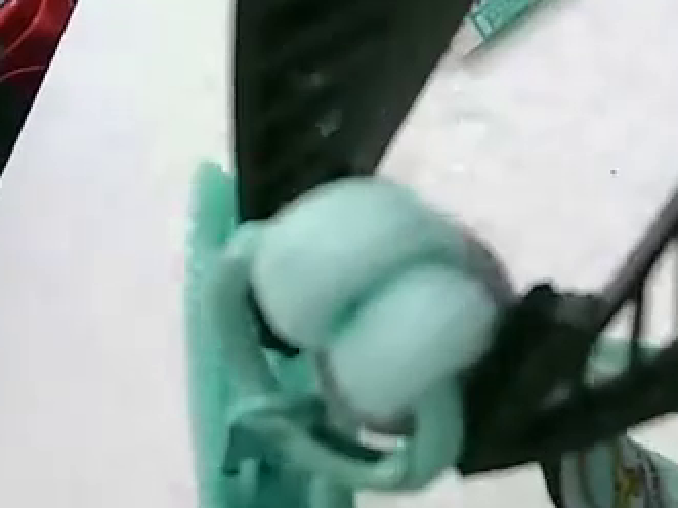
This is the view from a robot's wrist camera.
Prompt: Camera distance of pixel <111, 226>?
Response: 48.1 cm

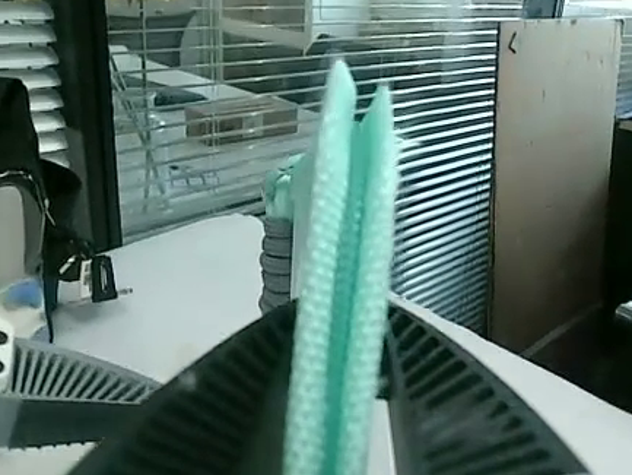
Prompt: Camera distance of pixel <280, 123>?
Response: 101.3 cm

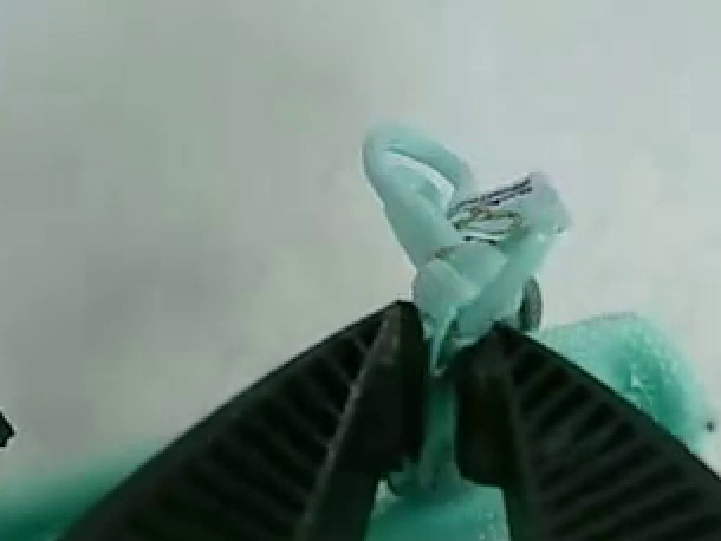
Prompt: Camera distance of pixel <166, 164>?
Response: 35.5 cm

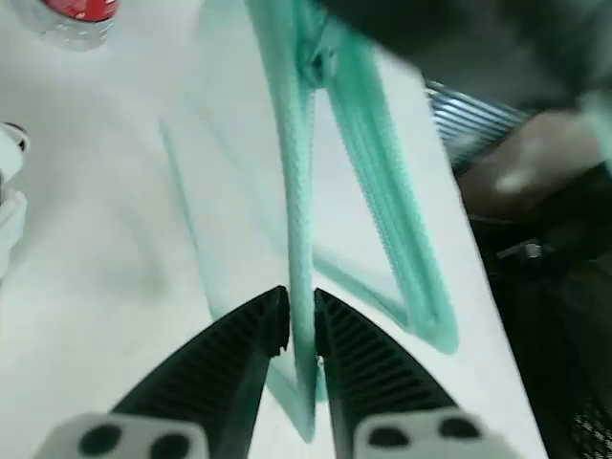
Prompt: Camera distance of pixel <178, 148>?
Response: 34.9 cm

